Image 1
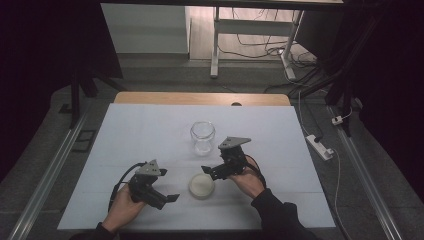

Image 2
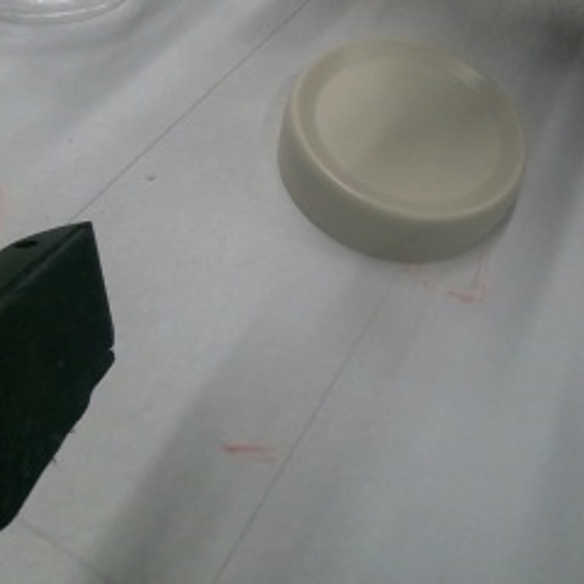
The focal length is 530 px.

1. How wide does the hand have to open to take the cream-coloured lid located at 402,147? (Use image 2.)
8.0 centimeters
